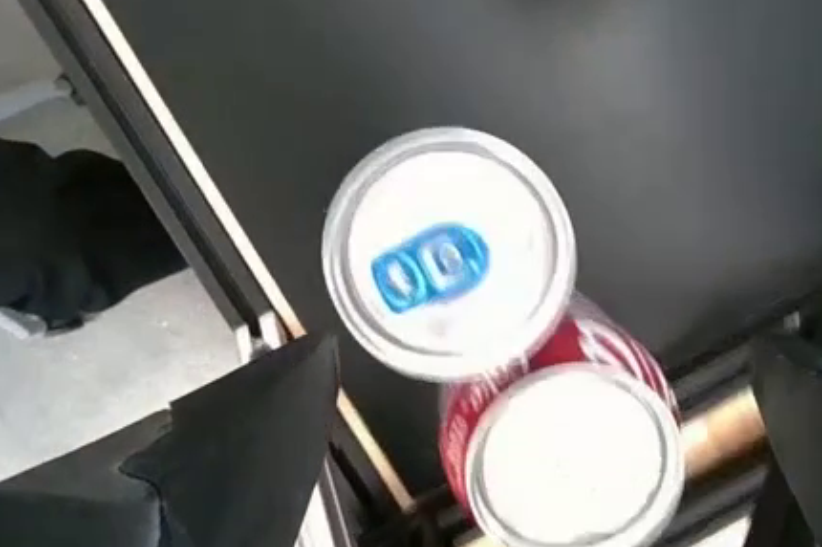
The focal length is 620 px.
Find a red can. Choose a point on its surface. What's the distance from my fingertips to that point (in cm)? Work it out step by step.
Where the fingertips would meet: pixel (548, 359), depth ≈ 10.9 cm
Red can: pixel (564, 438), depth ≈ 14.8 cm
Ahead = object depth − fingertip depth = 14.8 − 10.9 = 3.9 cm
Right of the fingertips ≈ 0.8 cm
Down from the fingertips ≈ 2.6 cm
Distance = √(ahead² + right² + down²) = √(3.9² + 0.8² + 2.6²) = 4.8 cm
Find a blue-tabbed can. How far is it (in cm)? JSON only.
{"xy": [448, 251], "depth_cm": 12.3}
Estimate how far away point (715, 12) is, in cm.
25.0
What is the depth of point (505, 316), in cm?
12.7
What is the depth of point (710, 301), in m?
0.27
